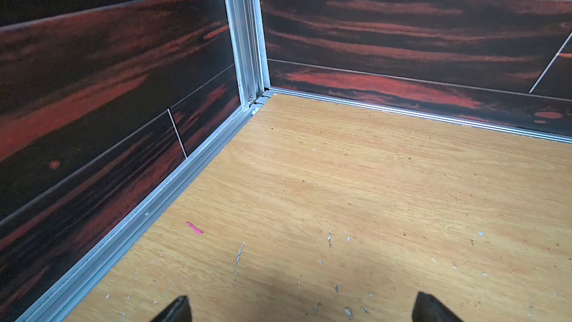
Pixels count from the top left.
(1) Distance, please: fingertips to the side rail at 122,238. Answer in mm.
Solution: 242mm from the fingertips.
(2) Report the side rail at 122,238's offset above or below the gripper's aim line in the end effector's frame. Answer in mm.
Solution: It's 79mm down.
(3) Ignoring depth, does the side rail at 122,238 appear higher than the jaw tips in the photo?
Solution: Yes.
